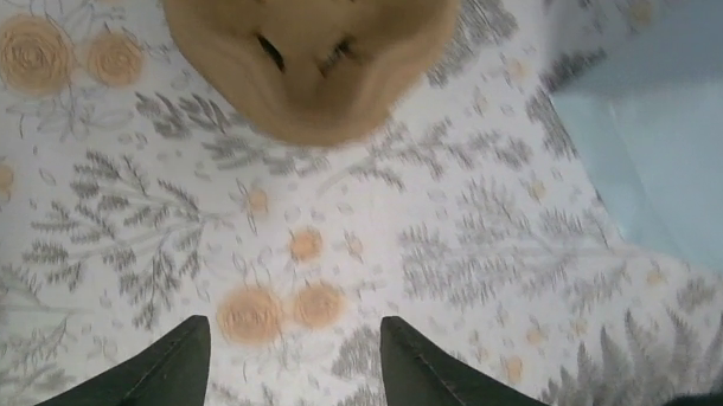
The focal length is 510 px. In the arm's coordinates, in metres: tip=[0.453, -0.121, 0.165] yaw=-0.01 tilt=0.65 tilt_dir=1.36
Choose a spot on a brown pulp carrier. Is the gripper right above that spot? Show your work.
Brown pulp carrier: at (311, 40)
Spot straight below the gripper: (261, 227)
Gap right in the image: about 0.023 m
Gap up in the image: about 0.097 m
Image right, in the arm's axes = (cos(yaw), sin(yaw)) = (cos(-0.01), sin(-0.01)) = (1.000, -0.010)
Image up, in the arm's axes = (-sin(yaw), cos(yaw)) = (0.010, 1.000)
Move = gap right * image right + gap up * image up = 0.023 * (1.000, -0.010) + 0.097 * (0.010, 1.000) = (0.024, 0.097) m
Goal = tip + move = (0.453, -0.121) + (0.024, 0.097) = (0.477, -0.024) m
Length of the move = sqrt(0.024^2 + 0.097^2) = 0.100 m
Lined up (within 0.02 m)? 0.100 >= 0.02, so no
